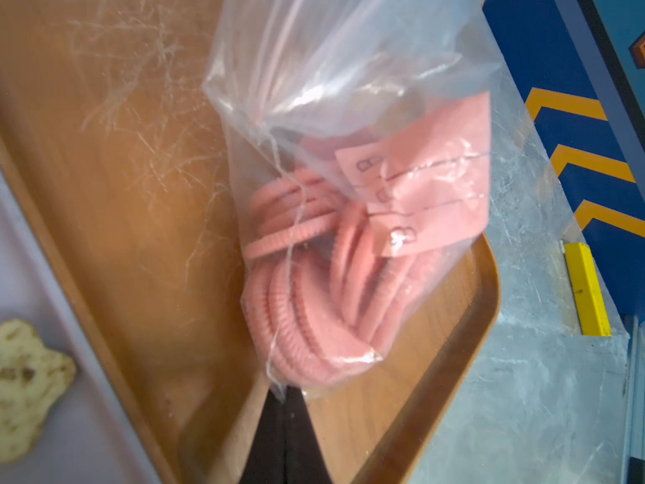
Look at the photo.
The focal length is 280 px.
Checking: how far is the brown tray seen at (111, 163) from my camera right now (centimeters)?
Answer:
The camera is 8.9 cm from the brown tray seen at (111, 163).
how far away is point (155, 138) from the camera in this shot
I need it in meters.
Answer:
The camera is 0.099 m from point (155, 138).
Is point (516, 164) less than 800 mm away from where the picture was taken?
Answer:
yes
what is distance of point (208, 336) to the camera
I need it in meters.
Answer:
Looks like 0.099 m.
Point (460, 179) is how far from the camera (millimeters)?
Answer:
About 78 mm.
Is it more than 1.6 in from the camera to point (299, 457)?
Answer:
yes
